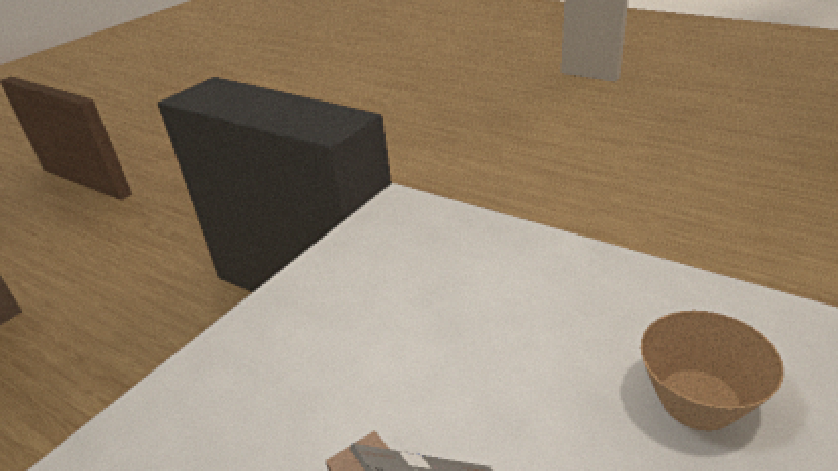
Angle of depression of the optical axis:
35°
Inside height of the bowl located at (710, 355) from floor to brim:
7.2 cm
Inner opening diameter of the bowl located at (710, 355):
14.8 cm
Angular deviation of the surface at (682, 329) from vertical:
22°
